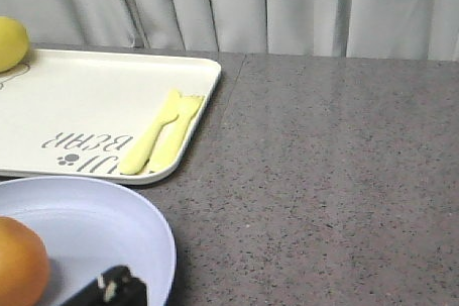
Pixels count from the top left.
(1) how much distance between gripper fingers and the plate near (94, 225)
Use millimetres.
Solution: 322 millimetres
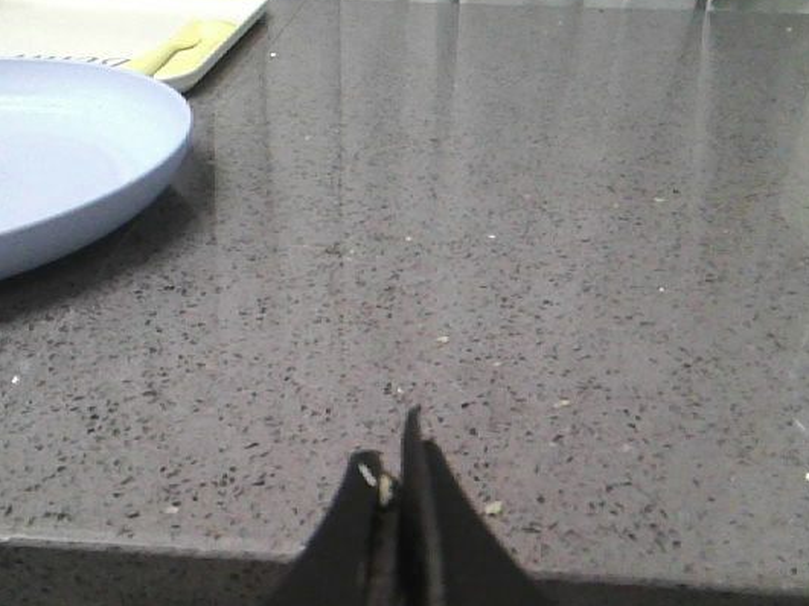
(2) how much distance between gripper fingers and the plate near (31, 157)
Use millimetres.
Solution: 314 millimetres
